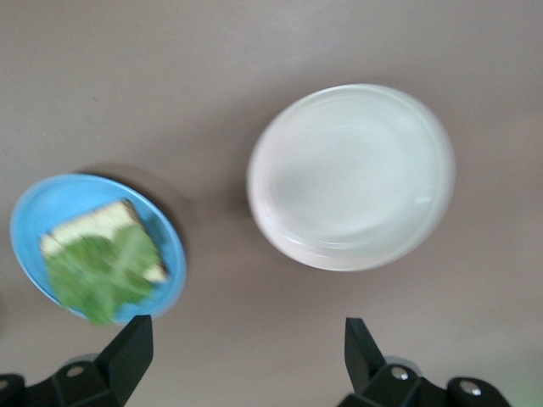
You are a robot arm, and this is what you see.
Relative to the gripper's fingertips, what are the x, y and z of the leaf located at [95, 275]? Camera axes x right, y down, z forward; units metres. (-0.198, 0.024, 0.219)
